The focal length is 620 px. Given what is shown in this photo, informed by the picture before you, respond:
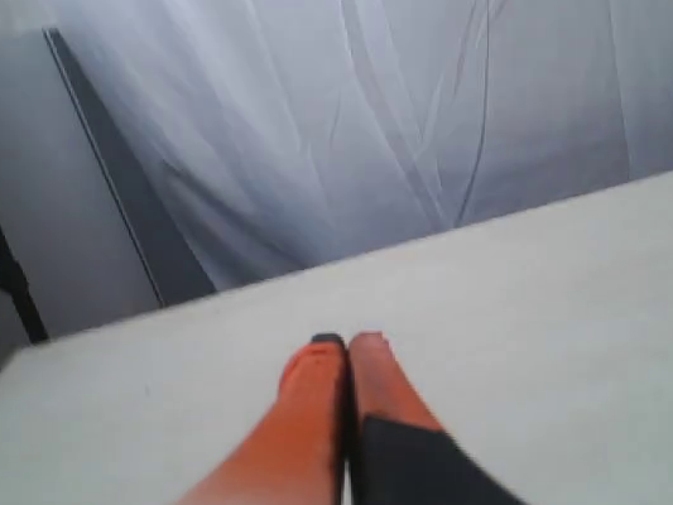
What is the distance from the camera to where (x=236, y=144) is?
2.699 ft

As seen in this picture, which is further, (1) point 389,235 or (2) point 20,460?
(1) point 389,235

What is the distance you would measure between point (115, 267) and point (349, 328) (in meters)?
0.511

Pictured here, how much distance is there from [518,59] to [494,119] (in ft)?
0.253

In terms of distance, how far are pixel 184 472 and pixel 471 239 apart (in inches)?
14.51

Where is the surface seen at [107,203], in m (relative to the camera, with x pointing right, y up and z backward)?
(-0.334, 0.072, -0.914)

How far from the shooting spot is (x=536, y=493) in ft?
1.203

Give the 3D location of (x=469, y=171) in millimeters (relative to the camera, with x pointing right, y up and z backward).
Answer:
(174, 107, -810)

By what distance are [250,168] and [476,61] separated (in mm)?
325

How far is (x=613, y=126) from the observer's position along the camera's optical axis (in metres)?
0.779

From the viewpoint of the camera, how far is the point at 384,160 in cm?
80.9

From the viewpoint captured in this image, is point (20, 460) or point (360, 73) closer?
point (20, 460)

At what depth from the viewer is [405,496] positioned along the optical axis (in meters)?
0.069

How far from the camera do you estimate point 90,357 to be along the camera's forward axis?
664 millimetres

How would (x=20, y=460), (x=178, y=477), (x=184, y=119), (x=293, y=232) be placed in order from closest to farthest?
(x=178, y=477) < (x=20, y=460) < (x=184, y=119) < (x=293, y=232)

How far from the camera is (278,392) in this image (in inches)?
20.36

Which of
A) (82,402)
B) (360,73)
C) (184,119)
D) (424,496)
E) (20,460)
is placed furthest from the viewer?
(184,119)

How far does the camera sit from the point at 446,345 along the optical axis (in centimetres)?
51.2

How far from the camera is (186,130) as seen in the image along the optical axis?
83.2cm

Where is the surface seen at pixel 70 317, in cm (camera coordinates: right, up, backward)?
(-39.6, -9.6, -94.4)

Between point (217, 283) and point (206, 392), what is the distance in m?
0.493

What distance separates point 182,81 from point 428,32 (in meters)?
0.317

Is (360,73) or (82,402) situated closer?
(82,402)
